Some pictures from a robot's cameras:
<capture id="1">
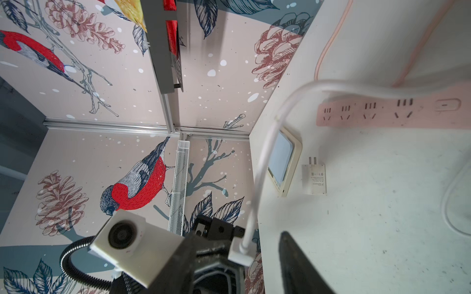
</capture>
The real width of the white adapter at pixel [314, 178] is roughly 4.9 cm.
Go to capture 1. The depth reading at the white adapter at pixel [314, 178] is 34.9 cm.
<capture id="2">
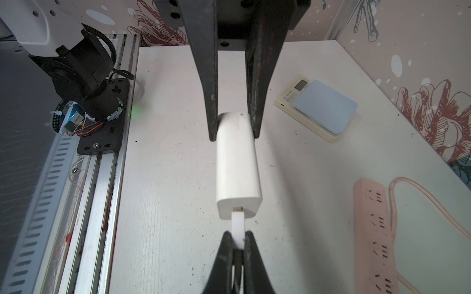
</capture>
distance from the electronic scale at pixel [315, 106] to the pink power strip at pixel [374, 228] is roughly 25.4 cm
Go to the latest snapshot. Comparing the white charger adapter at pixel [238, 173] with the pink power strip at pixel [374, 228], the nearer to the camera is the white charger adapter.
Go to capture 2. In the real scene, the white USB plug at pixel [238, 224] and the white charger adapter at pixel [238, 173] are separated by 2.7 cm, point to point.
